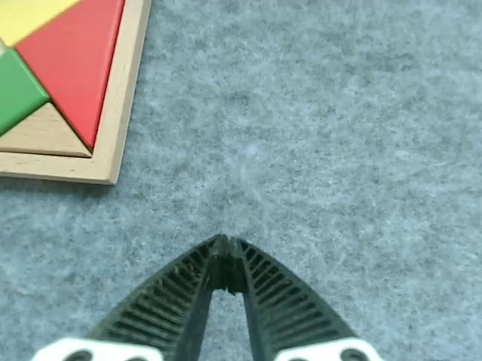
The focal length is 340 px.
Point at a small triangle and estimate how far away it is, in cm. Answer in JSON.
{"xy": [42, 133], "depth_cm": 15.2}
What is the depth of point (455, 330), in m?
0.136
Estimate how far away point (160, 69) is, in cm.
17.0
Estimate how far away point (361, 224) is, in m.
0.147
